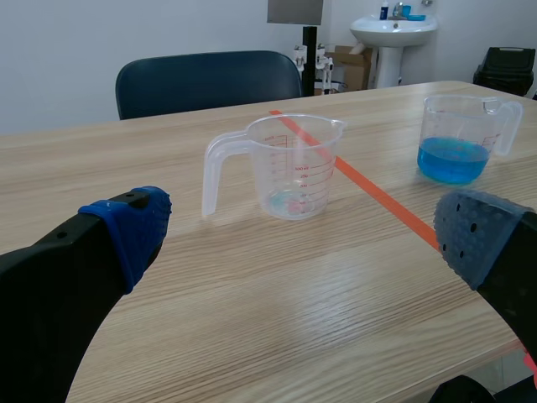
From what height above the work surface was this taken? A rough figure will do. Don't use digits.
Eight inches
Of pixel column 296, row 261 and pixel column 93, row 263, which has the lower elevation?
Pixel column 296, row 261
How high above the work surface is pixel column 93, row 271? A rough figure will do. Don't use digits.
Six inches
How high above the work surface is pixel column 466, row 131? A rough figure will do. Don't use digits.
Three inches
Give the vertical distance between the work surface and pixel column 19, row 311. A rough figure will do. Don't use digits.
Six inches
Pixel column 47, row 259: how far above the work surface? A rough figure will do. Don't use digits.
Six inches
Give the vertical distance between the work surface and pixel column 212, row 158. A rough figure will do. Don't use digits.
Three inches
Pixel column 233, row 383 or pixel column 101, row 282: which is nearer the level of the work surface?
Pixel column 233, row 383
